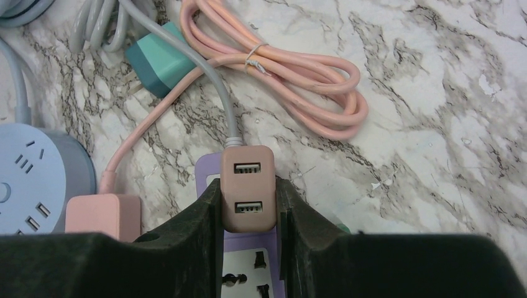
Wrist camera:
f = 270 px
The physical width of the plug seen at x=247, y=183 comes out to 1 inch.
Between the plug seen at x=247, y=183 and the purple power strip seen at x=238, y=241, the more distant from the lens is the purple power strip.
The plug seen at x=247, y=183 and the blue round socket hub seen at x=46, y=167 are 6 inches apart.
